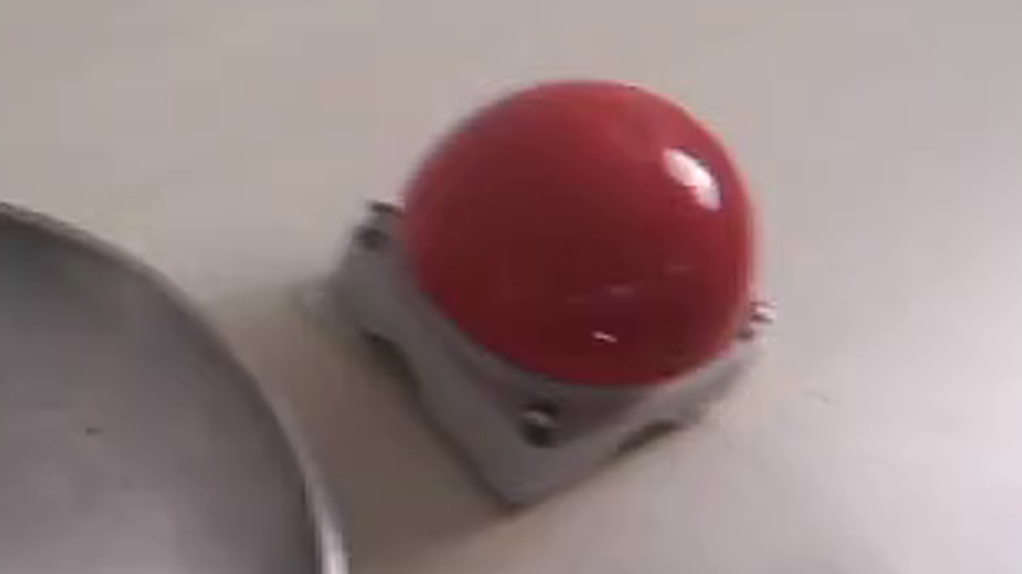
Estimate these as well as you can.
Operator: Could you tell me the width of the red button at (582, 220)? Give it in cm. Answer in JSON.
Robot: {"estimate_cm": 8.3}
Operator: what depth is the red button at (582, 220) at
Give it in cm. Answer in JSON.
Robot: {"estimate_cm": 37.1}
